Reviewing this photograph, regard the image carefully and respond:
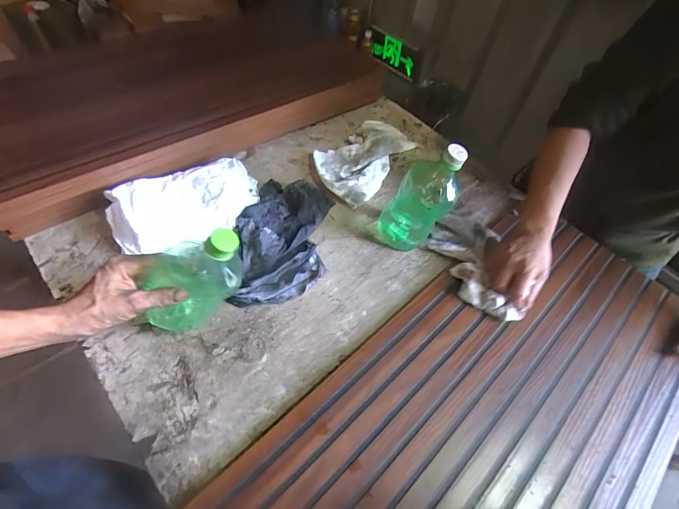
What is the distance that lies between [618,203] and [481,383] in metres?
0.441

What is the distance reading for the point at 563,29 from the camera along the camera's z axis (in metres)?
0.987

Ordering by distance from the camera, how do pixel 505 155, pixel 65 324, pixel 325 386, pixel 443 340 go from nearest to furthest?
1. pixel 65 324
2. pixel 325 386
3. pixel 443 340
4. pixel 505 155

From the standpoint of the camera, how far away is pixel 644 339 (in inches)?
21.98

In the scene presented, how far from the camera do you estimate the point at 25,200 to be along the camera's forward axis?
0.513m

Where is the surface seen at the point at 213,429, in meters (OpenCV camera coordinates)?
(-0.154, 0.214, 0.446)

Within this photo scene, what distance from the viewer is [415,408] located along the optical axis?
0.475 m

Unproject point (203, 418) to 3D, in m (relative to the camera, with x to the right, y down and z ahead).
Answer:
(-0.169, 0.204, 0.454)

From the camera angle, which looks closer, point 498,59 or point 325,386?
point 325,386

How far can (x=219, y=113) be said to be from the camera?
2.177 feet

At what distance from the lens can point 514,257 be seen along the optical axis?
1.780 feet

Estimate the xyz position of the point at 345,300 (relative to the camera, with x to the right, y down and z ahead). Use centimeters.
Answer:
(0.9, 7.2, 56.9)

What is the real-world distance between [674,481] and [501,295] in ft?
4.019

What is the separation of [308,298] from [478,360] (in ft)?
0.861

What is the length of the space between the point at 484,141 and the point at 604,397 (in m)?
1.171

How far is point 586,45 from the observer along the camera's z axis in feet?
3.296

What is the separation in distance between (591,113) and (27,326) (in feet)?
2.517

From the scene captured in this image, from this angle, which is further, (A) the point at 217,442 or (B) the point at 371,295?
(B) the point at 371,295

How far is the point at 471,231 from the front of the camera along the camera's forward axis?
0.627m

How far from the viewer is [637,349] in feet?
1.803

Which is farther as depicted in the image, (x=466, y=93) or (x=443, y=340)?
(x=466, y=93)

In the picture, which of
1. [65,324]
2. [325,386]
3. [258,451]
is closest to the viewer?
[65,324]

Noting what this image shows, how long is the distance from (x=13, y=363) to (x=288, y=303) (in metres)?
1.234
